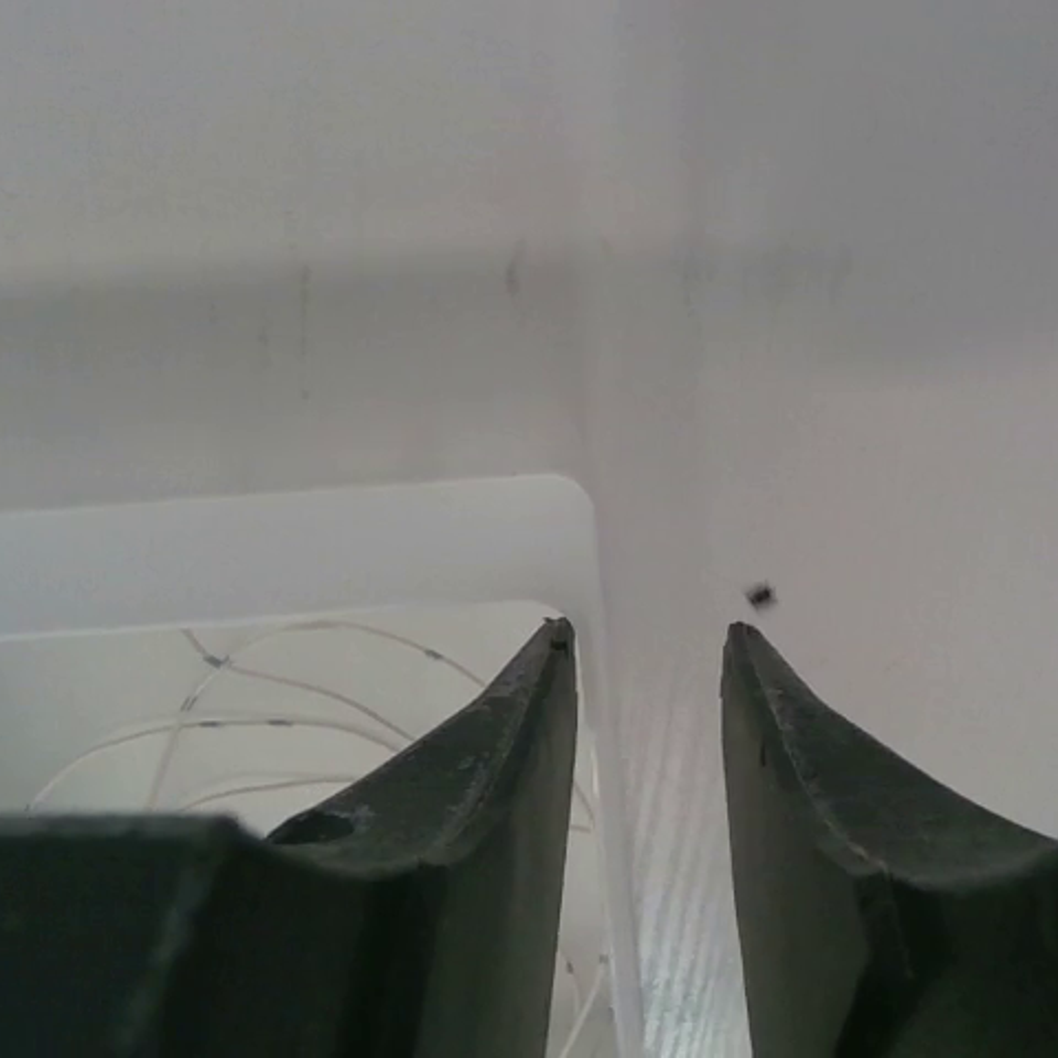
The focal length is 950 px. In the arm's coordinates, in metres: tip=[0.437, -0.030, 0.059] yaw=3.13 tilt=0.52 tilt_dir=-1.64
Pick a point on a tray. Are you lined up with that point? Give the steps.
Tray: pixel (159, 563)
Going straight down, the gripper lands at: (643, 523)
Offset right in the image ≈ -0.099 m
Offset up in the image ≈ -0.007 m
Image right, in the arm's axes = (cos(yaw), sin(yaw)) = (cos(3.13), sin(3.13)) = (-1.000, 0.012)
Image up, in the arm's axes = (-sin(yaw), cos(yaw)) = (-0.012, -1.000)
Move = offset right × image right + offset up × image up = -0.099 × (-1.000, 0.012) + (-0.007) × (-0.012, -1.000) = (0.099, 0.006) m
Goal = tip + move = (0.437, -0.030) + (0.099, 0.006) = (0.536, -0.024) m
Length of the move = √(0.099² + 0.006²) = 0.099 m
Lined up (within 0.02 m)? 0.099 ≥ 0.02, so no
